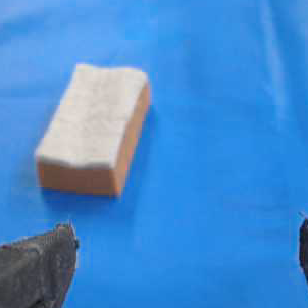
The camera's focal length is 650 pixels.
Query: Quick one: is the small rectangular sponge at [94, 126] under 6 inches wide?
a) No
b) Yes
Result: b
Query: What's the camera depth reading for the small rectangular sponge at [94, 126]?
a) 9.9 inches
b) 3.1 inches
c) 5.5 inches
d) 17.7 inches
Result: d
